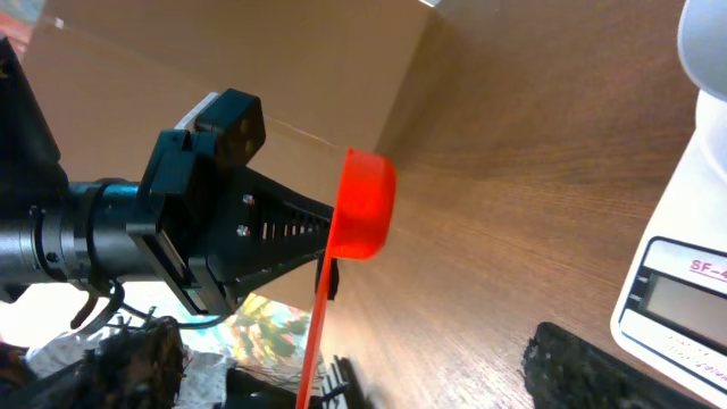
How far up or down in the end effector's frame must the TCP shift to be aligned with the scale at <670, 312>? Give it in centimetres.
down 5.1
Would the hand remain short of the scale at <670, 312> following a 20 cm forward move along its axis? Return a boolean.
False
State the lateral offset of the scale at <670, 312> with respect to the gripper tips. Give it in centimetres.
right 15.1
